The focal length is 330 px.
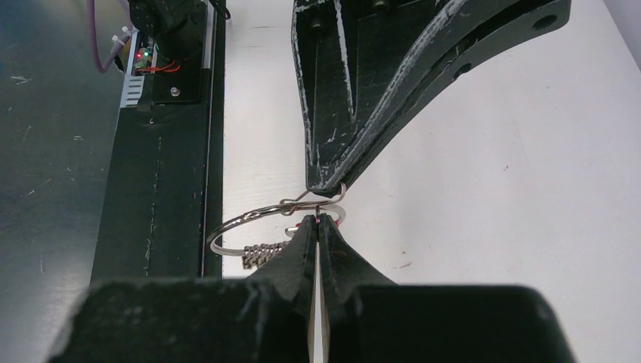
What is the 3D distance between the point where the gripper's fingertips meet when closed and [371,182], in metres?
0.314

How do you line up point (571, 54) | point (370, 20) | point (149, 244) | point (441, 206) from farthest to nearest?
point (571, 54)
point (441, 206)
point (149, 244)
point (370, 20)

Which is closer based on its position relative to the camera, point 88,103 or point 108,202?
point 108,202

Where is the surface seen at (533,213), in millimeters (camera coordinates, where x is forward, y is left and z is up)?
(452, -297, -41)

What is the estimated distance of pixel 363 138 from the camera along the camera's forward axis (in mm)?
134

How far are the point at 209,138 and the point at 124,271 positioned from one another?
201 millimetres

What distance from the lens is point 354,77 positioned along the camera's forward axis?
136mm

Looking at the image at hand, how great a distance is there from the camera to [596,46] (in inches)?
22.34

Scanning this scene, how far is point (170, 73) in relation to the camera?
491 mm

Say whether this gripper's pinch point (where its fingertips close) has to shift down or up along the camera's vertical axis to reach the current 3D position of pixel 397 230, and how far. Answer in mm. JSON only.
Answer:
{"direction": "down", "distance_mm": 43}

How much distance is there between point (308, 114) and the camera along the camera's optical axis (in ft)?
0.481

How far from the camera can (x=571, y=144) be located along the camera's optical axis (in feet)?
1.625

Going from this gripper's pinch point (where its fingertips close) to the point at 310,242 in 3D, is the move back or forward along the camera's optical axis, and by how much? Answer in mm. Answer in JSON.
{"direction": "back", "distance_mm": 42}

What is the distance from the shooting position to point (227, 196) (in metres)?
0.435

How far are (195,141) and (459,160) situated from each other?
0.380 meters

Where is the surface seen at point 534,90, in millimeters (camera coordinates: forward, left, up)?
(527, -349, 153)

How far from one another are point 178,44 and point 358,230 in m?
0.372

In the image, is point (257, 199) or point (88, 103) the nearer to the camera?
point (257, 199)

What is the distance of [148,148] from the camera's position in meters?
0.453

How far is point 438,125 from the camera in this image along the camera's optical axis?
0.494m

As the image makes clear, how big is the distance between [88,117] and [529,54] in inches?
27.97

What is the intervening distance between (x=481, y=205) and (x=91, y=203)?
524mm

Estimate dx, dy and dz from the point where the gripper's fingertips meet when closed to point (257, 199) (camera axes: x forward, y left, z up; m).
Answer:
(0.288, 0.084, -0.002)

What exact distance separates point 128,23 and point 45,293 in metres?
0.419

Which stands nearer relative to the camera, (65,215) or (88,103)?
(65,215)

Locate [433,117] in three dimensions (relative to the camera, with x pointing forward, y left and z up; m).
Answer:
(0.497, -0.172, 0.102)

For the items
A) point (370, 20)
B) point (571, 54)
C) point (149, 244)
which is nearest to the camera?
point (370, 20)
